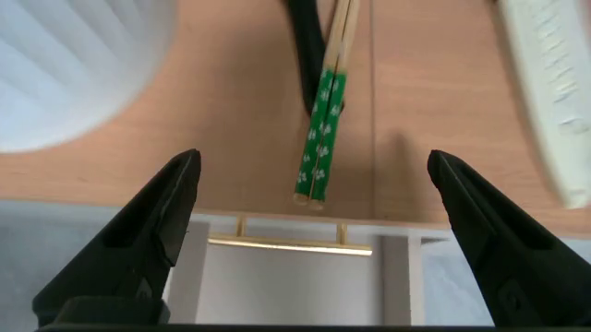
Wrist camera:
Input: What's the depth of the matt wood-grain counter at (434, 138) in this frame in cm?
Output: 17.1
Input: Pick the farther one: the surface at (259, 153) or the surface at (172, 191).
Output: surface at (259, 153)
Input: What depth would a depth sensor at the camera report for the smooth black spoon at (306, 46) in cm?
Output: 18.1
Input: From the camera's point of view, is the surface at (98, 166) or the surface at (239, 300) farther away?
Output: surface at (239, 300)
